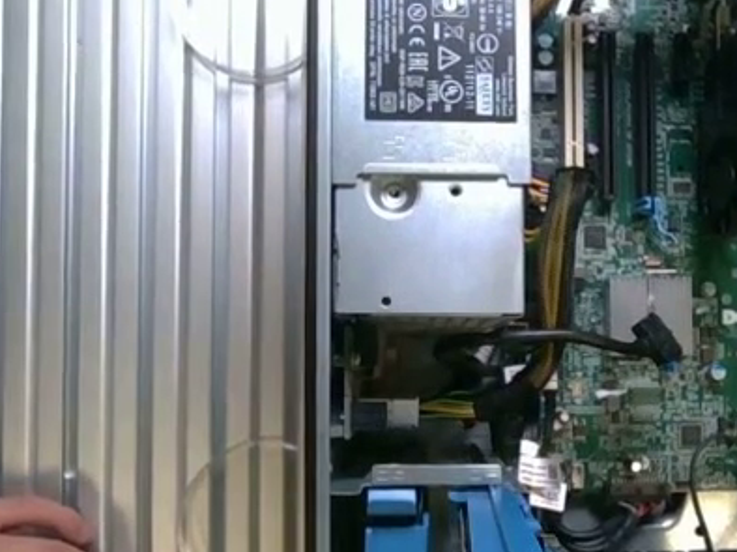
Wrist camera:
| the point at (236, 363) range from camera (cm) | 42 |
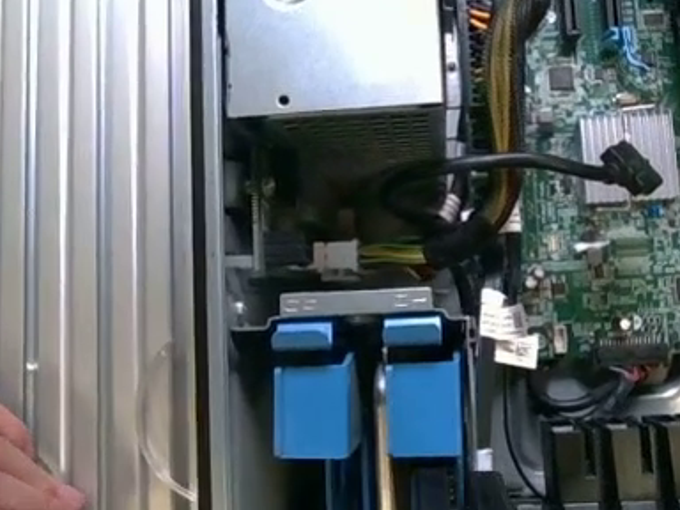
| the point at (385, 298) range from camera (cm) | 20 |
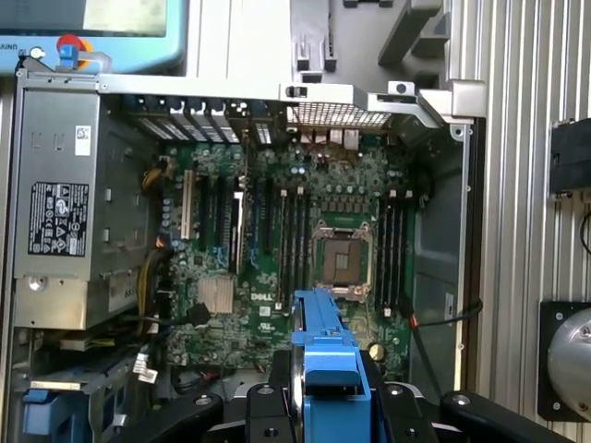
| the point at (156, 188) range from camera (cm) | 45 |
